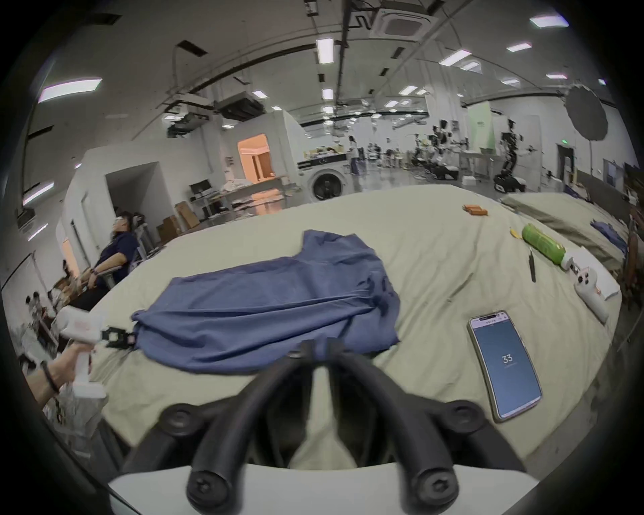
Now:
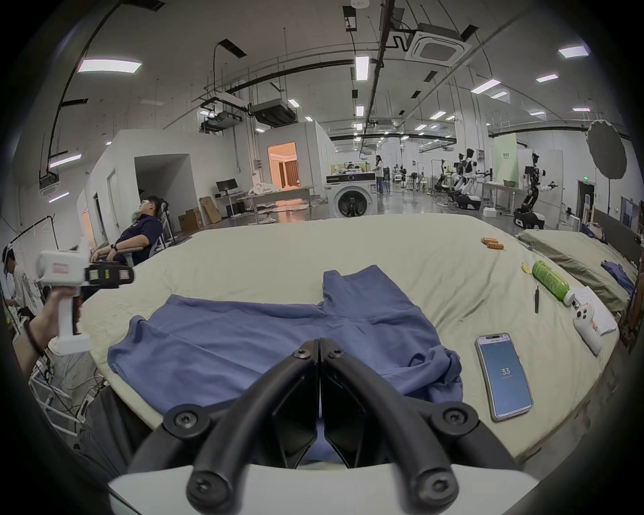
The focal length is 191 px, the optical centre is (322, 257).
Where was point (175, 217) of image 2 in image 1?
[153, 228]
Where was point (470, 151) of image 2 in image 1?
[443, 122]
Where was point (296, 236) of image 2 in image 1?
[266, 227]
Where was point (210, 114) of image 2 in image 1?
[176, 117]
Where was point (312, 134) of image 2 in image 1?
[281, 123]
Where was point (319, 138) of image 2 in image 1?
[289, 126]
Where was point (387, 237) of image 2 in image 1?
[361, 215]
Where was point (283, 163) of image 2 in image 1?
[256, 156]
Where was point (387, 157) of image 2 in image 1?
[360, 137]
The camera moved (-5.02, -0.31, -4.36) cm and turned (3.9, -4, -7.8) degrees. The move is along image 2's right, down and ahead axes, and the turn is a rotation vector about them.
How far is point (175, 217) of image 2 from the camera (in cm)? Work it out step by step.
Same point in image 1: (153, 228)
Lens distortion: too large to triangulate
Depth ~ 505.9 cm
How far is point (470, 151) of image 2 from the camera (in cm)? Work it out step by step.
Same point in image 1: (443, 122)
Lens distortion: too large to triangulate
Depth ~ 326.6 cm
